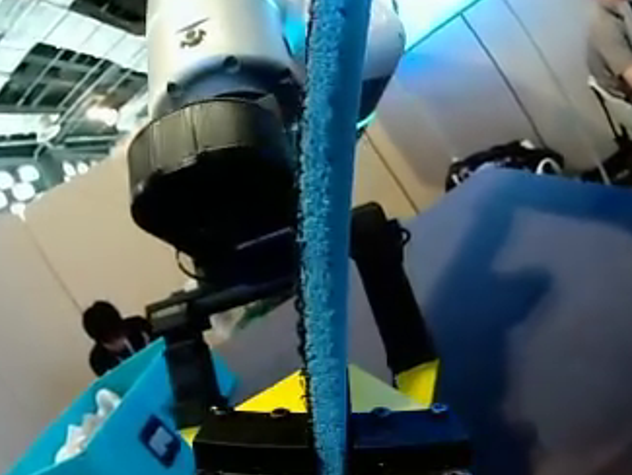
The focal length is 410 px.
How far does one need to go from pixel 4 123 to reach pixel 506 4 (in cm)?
694.5

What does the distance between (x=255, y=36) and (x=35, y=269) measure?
8.084 ft

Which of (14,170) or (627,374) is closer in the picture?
(627,374)

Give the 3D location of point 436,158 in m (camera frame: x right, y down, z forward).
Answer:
(0.650, -0.421, 2.126)

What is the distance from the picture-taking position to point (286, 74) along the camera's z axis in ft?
0.730

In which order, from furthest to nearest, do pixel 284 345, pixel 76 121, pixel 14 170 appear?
1. pixel 76 121
2. pixel 14 170
3. pixel 284 345

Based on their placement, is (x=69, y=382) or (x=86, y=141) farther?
(x=86, y=141)

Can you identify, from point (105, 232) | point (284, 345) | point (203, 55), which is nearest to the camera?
point (203, 55)

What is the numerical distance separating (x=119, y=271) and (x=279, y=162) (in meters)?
2.621

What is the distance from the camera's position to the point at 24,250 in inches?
79.56

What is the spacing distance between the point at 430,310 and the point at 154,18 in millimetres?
440

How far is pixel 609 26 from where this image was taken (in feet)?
4.006

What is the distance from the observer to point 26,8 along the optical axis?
3419mm

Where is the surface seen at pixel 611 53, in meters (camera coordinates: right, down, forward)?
(1.222, -0.742, 1.250)

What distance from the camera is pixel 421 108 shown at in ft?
6.686

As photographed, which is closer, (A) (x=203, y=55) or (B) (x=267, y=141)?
(B) (x=267, y=141)

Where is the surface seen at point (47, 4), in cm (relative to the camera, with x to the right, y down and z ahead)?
(-332.1, -273.4, 361.5)

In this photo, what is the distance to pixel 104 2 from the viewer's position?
187.03 inches

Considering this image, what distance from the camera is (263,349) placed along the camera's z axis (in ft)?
2.537

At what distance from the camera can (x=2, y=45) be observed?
3.606 metres

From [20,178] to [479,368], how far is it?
23.763ft

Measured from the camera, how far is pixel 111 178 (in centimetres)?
254.6

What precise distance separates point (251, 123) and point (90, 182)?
2756mm
